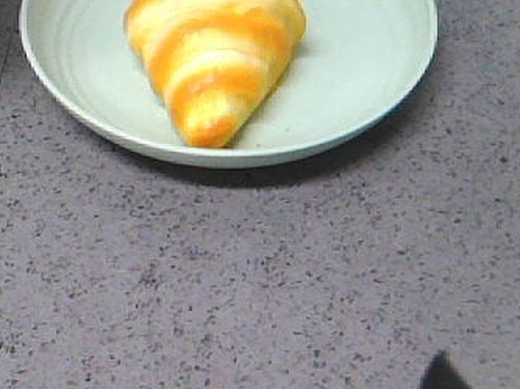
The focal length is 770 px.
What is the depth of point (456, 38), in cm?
39.5
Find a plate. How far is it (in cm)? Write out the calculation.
Location: (366, 49)
Opposite edges: (21, 30), (436, 30)
Size in pixels = 436 - 21 = 415 px
Actual size ≈ 19.2 cm
Distance from the camera = focal length · actual size / size in pixels = 770 · 19.2 / 415 = 35.6 cm
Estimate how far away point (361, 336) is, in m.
0.293
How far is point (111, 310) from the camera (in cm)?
30.3
